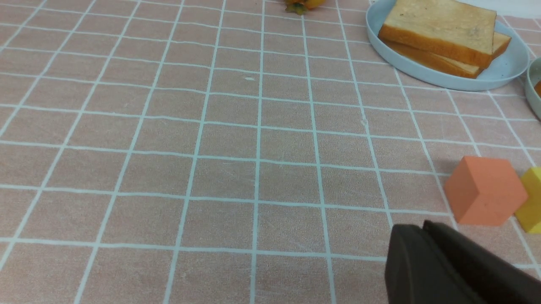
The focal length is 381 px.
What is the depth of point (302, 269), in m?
0.25
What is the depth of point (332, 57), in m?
0.45
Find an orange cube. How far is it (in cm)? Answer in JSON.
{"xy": [481, 193], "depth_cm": 26.6}
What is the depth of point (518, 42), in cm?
45.9
